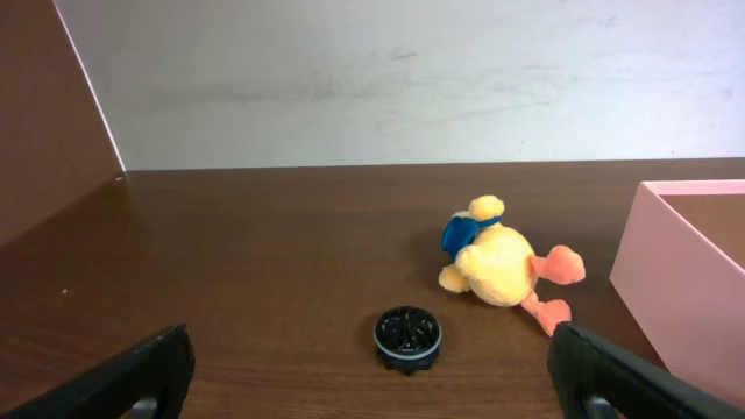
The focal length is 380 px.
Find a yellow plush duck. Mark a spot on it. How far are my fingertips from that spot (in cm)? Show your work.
Where the fingertips would meet: at (370, 344), depth ≈ 9.5 cm
Yellow plush duck: at (497, 268), depth ≈ 30.5 cm
Ahead = object depth − fingertip depth = 30.5 − 9.5 = 21.0 cm
Right of the fingertips ≈ 10.1 cm
Down from the fingertips ≈ 1.3 cm
Distance = √(ahead² + right² + down²) = √(21.0² + 10.1² + 1.3²) = 23.3 cm
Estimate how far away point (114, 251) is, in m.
0.455
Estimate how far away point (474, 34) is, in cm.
51.7
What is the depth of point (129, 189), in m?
0.614
